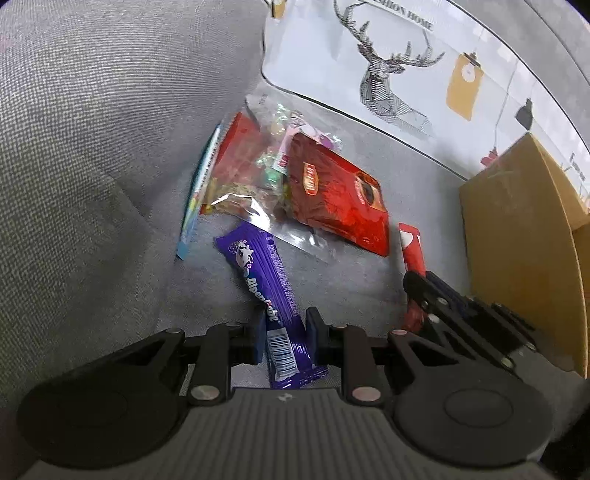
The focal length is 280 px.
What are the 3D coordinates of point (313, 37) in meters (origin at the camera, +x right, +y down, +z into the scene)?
(0.035, -0.287, 0.296)

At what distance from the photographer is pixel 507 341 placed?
0.127m

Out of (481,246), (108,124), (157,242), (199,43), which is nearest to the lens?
(108,124)

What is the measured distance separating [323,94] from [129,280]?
0.283 meters

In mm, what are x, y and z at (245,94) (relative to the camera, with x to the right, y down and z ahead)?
(-38, -133, 212)

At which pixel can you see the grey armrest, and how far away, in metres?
(92, 129), 0.058 metres

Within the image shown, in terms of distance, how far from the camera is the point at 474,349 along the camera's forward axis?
0.118 meters

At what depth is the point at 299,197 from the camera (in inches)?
7.10

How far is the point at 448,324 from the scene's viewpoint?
0.452ft

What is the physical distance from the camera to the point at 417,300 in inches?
7.24

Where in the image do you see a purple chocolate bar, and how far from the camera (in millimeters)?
(266, 284), 150 millimeters

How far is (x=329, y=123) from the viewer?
0.269 m

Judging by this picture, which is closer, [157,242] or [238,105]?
[157,242]

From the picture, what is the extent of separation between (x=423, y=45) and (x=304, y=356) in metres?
0.451

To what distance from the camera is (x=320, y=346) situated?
0.098 m

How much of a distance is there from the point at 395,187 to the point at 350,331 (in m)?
0.213

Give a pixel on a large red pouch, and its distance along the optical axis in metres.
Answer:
(336, 196), 0.197 metres

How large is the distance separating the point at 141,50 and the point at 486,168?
14.13 inches

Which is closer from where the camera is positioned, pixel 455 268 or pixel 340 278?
pixel 340 278

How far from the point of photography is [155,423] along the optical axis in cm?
4.5

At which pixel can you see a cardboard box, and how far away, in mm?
[524, 240], 193 mm
